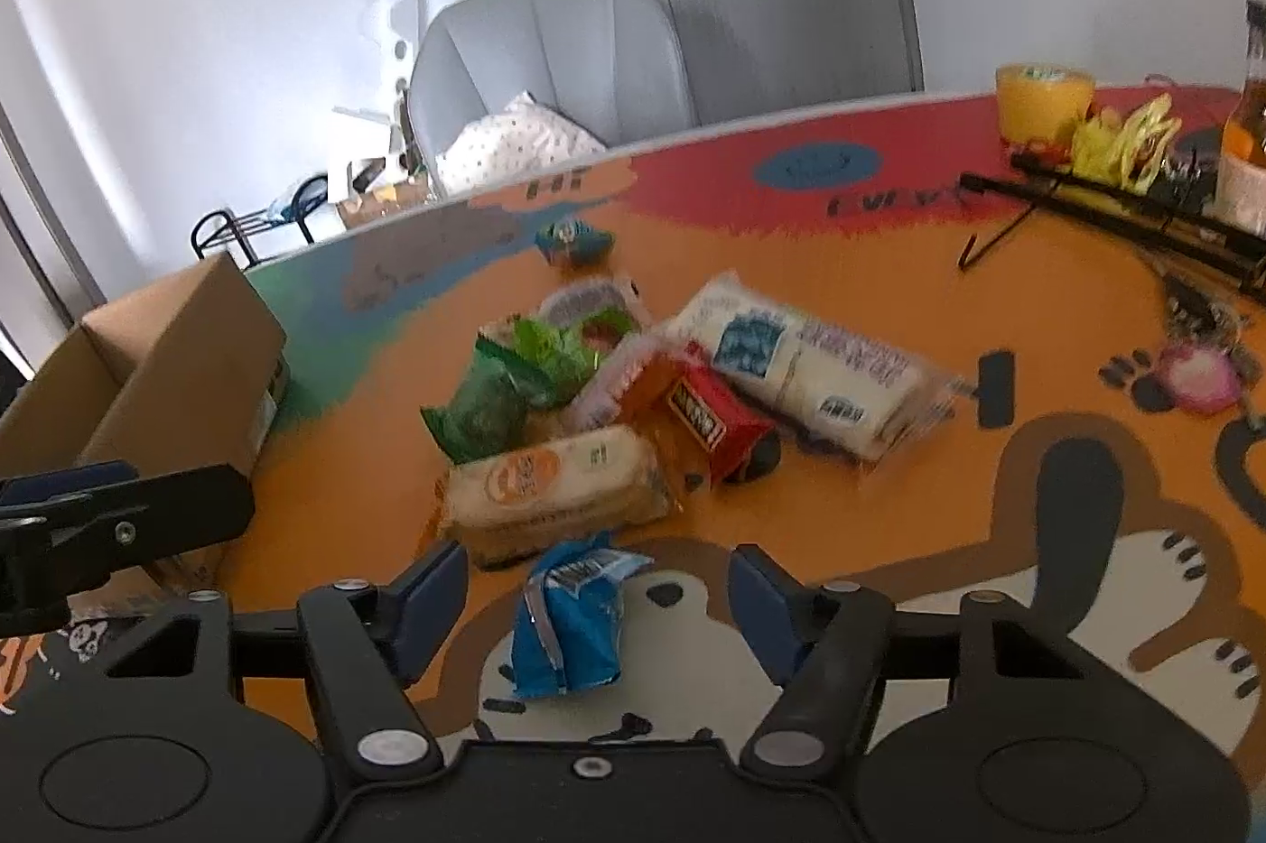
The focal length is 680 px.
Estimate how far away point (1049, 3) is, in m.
0.840
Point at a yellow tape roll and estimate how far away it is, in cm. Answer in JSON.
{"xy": [1042, 100], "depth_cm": 36.1}
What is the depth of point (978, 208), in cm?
35.2
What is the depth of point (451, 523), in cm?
25.0
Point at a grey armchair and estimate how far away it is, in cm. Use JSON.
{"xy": [585, 39], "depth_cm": 101.9}
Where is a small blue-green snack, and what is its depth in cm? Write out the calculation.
Position in the image: (571, 243)
Edge pixels: (535, 243), (613, 243)
Size in the image = 613 - 535 = 78 px
Physical size ≈ 4.8 cm
Depth = focal length * physical size / size in the image = 680 * 4.8 / 78 = 41.8 cm
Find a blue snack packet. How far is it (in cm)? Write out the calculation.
Position in the image: (571, 609)
Edge pixels: (520, 602), (620, 632)
Size in the image = sqrt((620 - 520)^2 + (632 - 602)^2) = 104 px
Physical size ≈ 3.2 cm
Depth = focal length * physical size / size in the image = 680 * 3.2 / 104 = 20.9 cm
